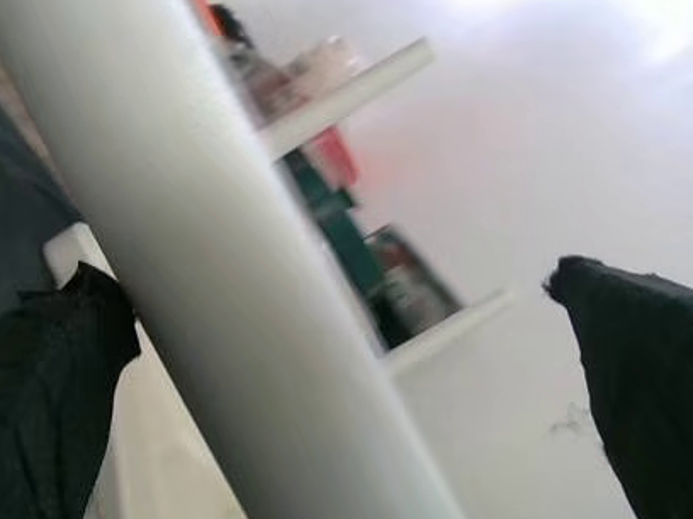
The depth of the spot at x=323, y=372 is 86 mm.
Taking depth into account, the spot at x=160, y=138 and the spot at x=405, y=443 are 49 mm apart.
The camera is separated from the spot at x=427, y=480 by 91 mm.
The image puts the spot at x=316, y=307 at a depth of 87 mm.
